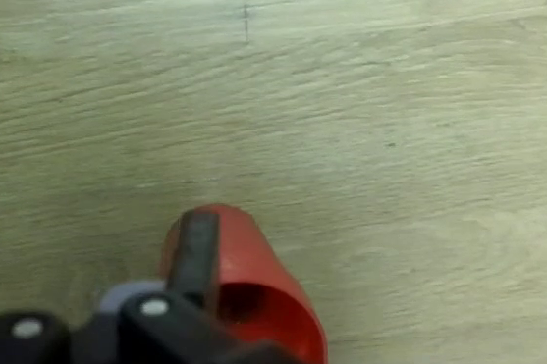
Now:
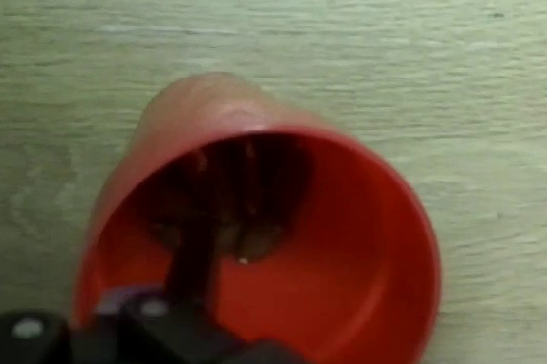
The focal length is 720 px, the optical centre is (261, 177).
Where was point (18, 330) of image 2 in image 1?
on the gripper
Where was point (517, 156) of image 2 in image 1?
[419, 231]
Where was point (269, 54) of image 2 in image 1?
[243, 188]
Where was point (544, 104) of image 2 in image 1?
[433, 196]
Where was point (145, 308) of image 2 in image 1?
on the gripper
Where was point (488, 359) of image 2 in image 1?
out of view
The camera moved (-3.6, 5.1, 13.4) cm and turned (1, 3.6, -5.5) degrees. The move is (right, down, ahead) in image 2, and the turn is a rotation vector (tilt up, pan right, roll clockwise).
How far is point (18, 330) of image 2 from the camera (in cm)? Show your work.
In image 1: it moves with the camera, so can't triangulate
Depth by eye ≈ 10.6 cm
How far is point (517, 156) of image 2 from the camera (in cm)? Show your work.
In image 1: (419, 231)
Lens distortion: small
Corrected for the turn = (419, 231) rotated by (-1, -3.6, 5.5) degrees = (366, 256)
Shift in x = 366 - 517 = -151 px
Pixels from centre = 366 - 261 = 105 px
Depth = (focal length * move right - pixels from centre * move ahead) / shift = (720 * (-3.6) - 105 * 13.4) / (-151) = (-2592 - 1407) / (-151) = -3999 / (-151) = 26.5 cm
